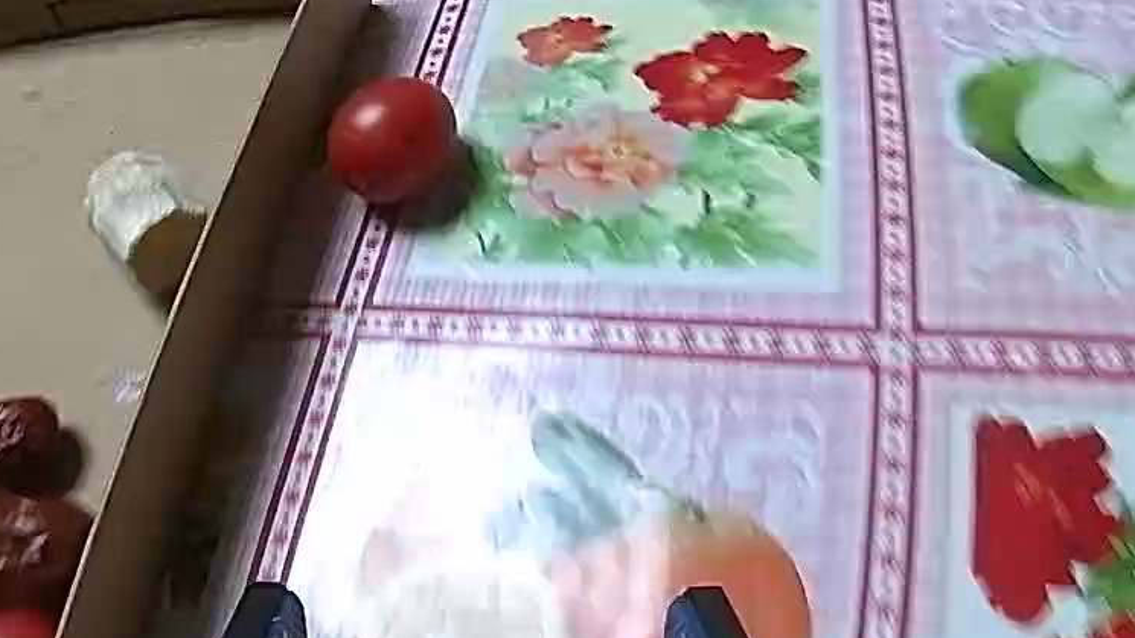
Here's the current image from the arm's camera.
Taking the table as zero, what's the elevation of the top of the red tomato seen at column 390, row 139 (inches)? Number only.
1
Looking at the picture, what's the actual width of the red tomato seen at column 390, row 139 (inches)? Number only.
1
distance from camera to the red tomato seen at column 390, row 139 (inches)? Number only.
8
